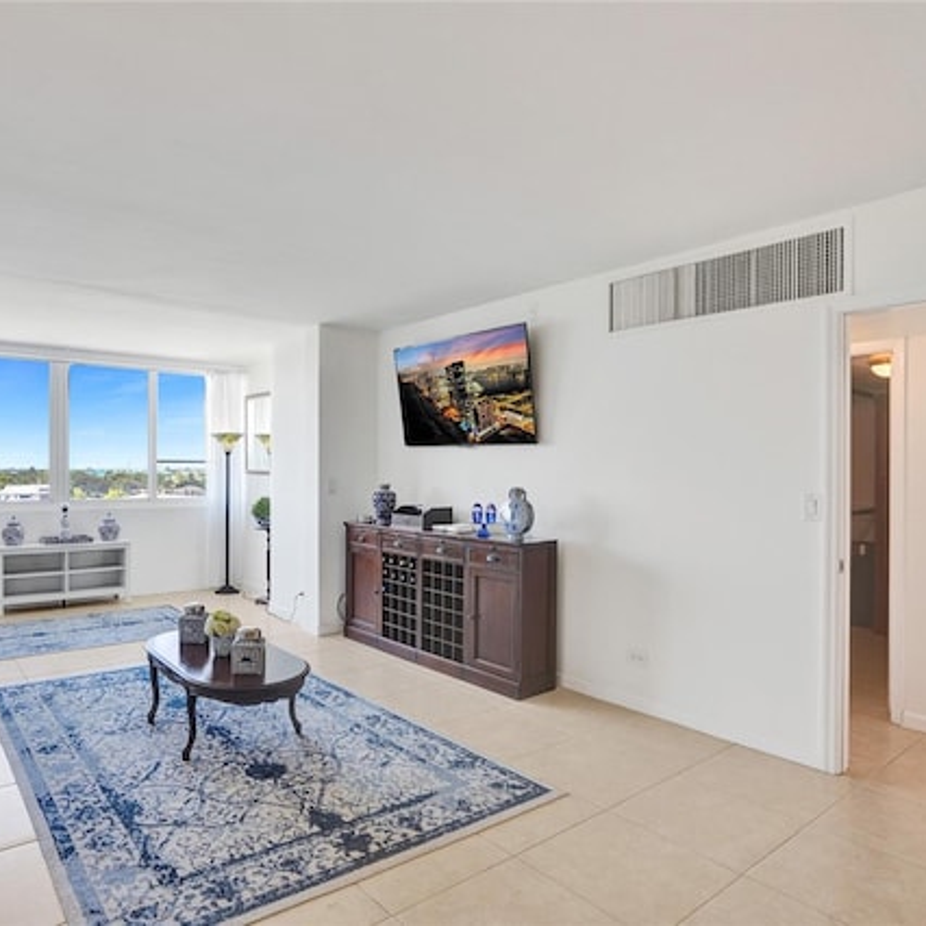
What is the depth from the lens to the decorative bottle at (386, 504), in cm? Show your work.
Edges: (384, 482), (384, 526)
Real span across the view ≈ 33.8 cm
Span in the image = 526 - 482 = 44 px
Focal length ≈ 680 px
Distance from the camera = focal length * real span / span in the image = 680 * 33.8 / 44 = 522.4 cm
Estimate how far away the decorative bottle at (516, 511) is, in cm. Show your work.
Edges: (524, 488), (511, 541)
Real span across the view ≈ 33.7 cm
Span in the image = sqrt((524 - 511)^2 + (541 - 488)^2) = 55 px
Distance from the camera = focal length * real span / span in the image = 680 * 33.7 / 55 = 416.7 cm
